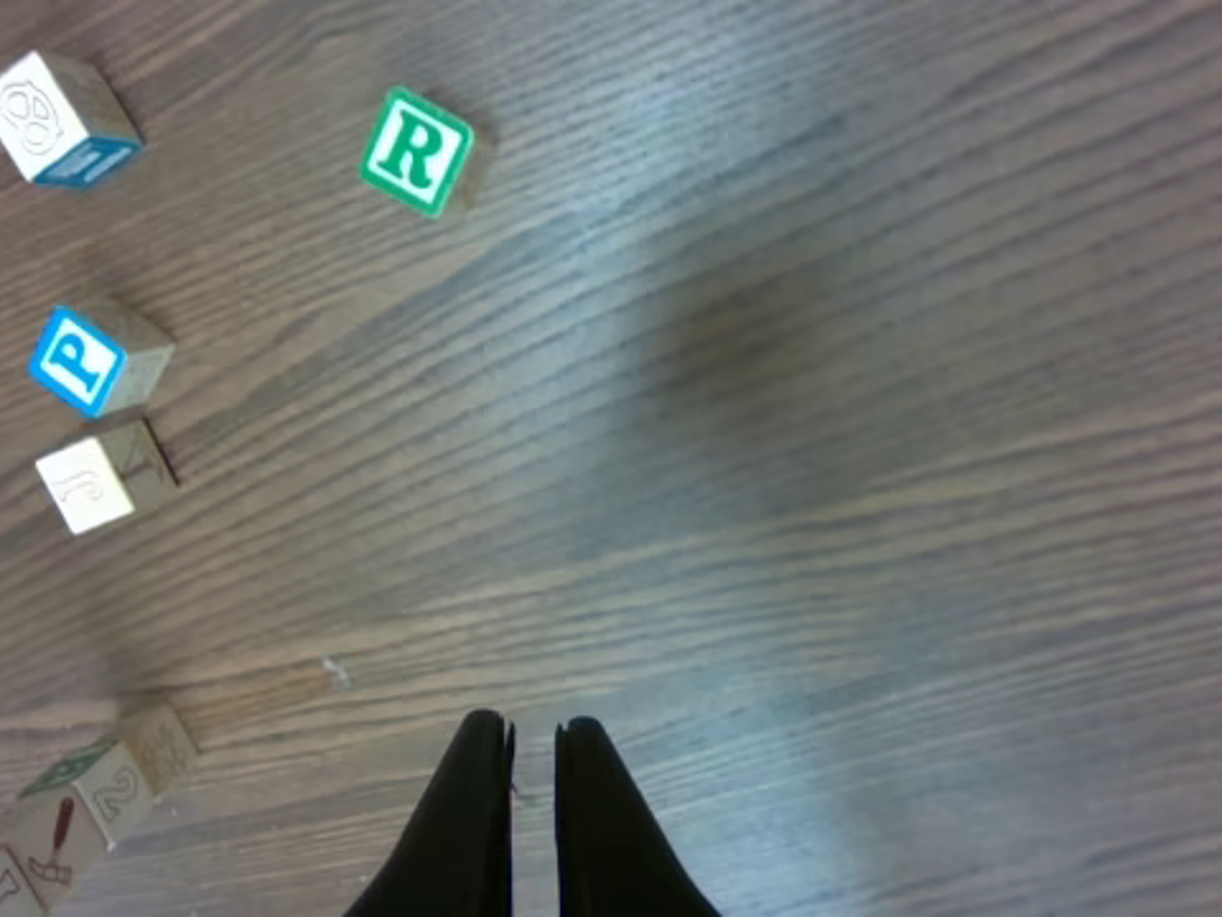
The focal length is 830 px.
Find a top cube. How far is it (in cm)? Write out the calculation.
Location: (52, 110)
Opposite edges: (11, 152), (110, 89)
Size in pixels = √((110 - 11)² + (152 - 89)²) = 117 px
Real size ≈ 3.9 cm
Distance = focal length · real size / size in pixels = 830 · 3.9 / 117 = 27.7 cm
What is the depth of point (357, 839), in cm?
35.8
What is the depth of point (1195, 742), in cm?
28.8
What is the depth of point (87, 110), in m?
0.270
